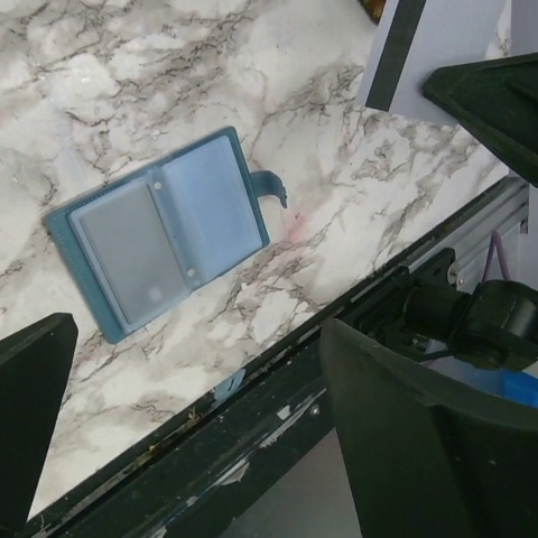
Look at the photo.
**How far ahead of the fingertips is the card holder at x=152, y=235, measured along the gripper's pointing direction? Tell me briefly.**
5.4 inches in the pointing direction.

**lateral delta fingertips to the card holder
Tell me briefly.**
Just about 1.4 inches to the left.

